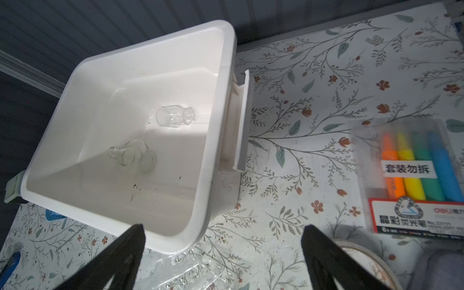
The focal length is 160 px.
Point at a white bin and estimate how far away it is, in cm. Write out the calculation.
Pixel: (220, 75)
Edges: (108, 233), (176, 32)
Span in the image = sqrt((176 - 108)**2 + (233 - 32)**2) = 212 px
True span ~ 24.0 cm
Distance = focal length * true span / span in the image = 160 * 24.0 / 212 = 18.1 cm
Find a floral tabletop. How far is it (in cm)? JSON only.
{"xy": [313, 100], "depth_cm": 29.5}
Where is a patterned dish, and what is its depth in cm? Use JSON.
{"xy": [364, 258], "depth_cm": 20.9}
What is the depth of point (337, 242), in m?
0.206
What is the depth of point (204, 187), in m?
0.136
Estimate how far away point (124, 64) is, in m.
0.279
